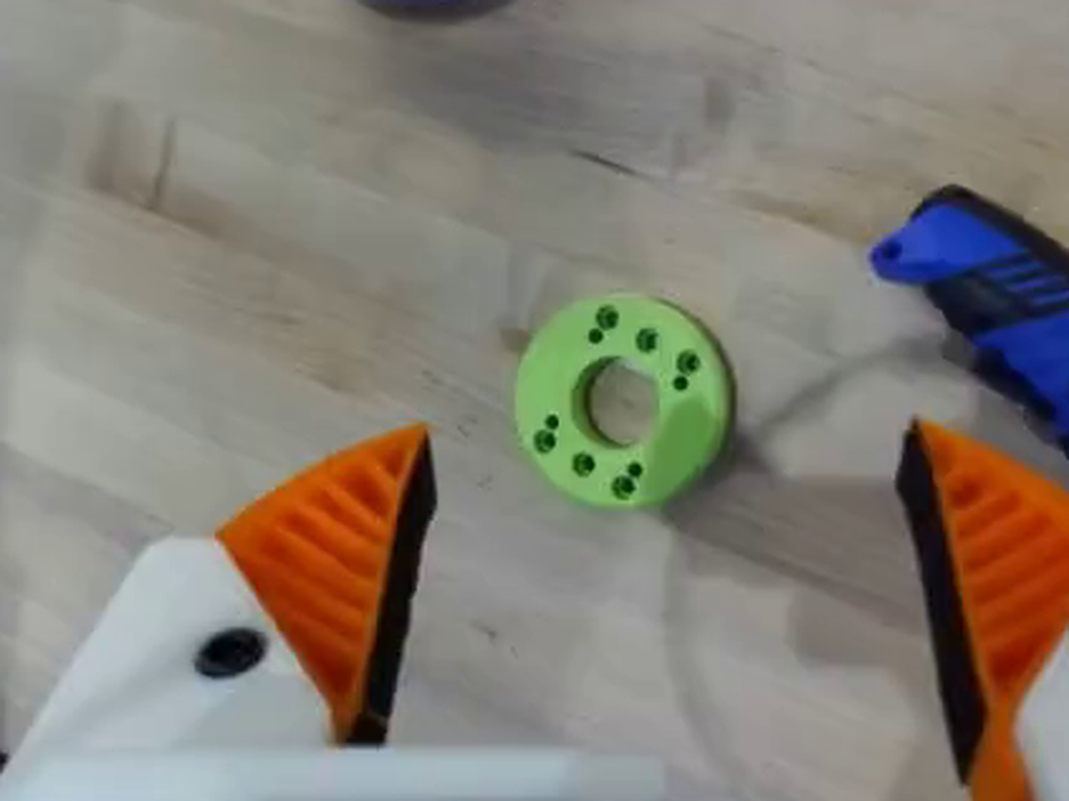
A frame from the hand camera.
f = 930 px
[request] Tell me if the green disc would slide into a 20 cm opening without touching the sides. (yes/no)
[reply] Yes.
